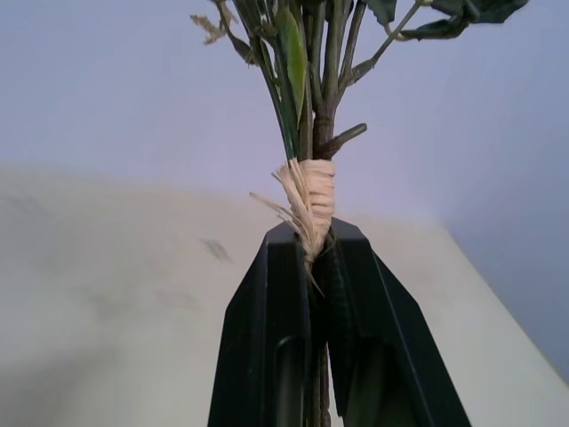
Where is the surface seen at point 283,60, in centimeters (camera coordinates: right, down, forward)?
(0.1, -3.8, 8.9)

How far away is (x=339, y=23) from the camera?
0.297ft

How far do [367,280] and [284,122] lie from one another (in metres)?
0.05

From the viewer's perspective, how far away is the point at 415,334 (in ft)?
0.20

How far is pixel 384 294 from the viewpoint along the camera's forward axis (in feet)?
0.21

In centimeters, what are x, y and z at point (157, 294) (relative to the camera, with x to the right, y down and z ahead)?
(-14.1, 9.6, 40.8)

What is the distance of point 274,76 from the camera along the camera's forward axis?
0.10m

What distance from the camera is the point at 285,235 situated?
3.24 inches

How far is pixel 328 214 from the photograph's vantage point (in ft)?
0.28

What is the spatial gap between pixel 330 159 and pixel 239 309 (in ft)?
0.16

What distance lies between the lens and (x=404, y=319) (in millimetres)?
63

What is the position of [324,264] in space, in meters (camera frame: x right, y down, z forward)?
(0.010, 0.012, 0.079)

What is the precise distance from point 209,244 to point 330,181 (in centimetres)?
44.7

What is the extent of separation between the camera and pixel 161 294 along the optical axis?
0.41 meters

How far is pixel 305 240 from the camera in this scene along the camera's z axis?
0.08 m
